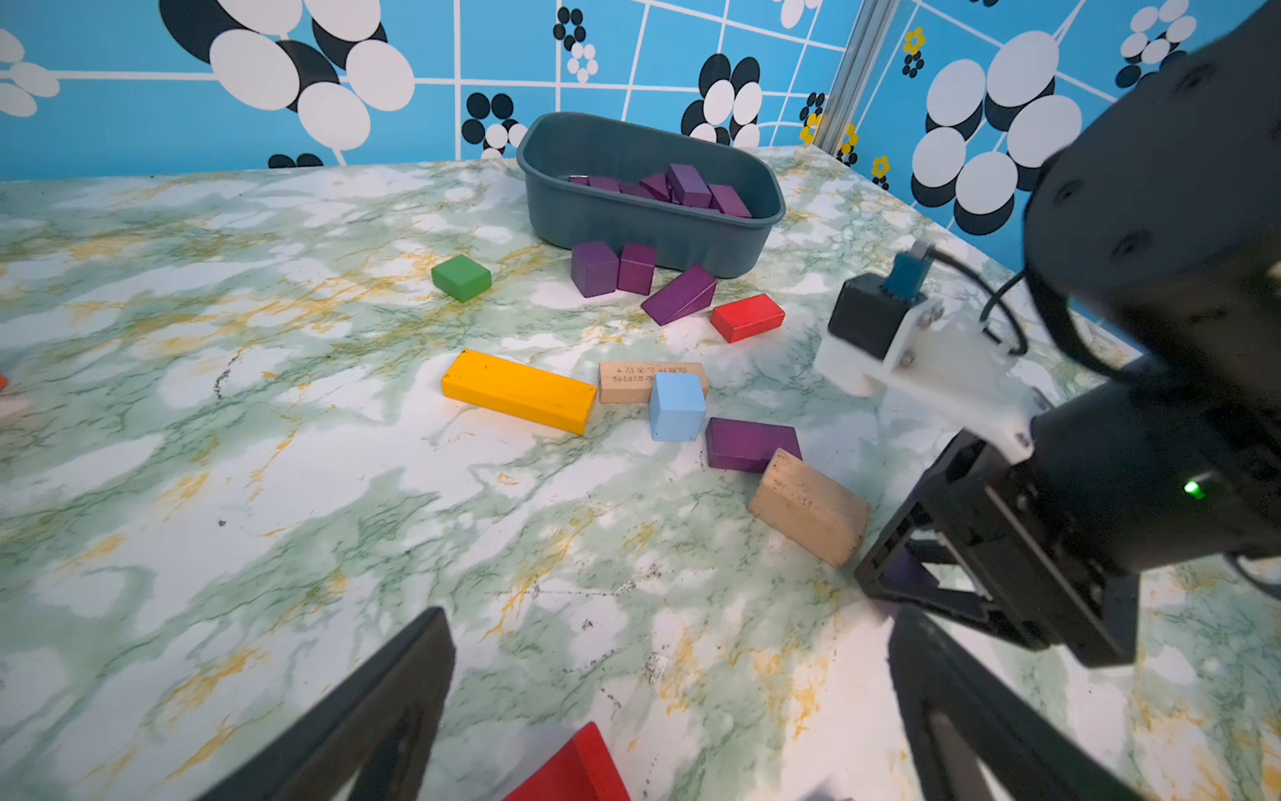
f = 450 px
Input: The blue block near (678,404) wider than 0.02 meters? Answer in JSON.
Output: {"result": true}
Input: Which 3D move takes the purple brick near (744,443) to the tan block near (802,502), stated as camera left/right, up/down and forward/back distances? (Unit: m) Round it. Positive means right and down and forward. Answer in JSON.
Output: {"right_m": 0.03, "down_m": 0.03, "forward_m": -0.05}
Input: Imagine sliding the blue block near (678,404) to where the purple brick near (744,443) is: how far left/right, up/down and forward/back does it go, by the camera's axes? (Unit: m) Round it. Positive means right and down and forward. Answer in JSON.
Output: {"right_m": 0.05, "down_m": 0.03, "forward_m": 0.01}
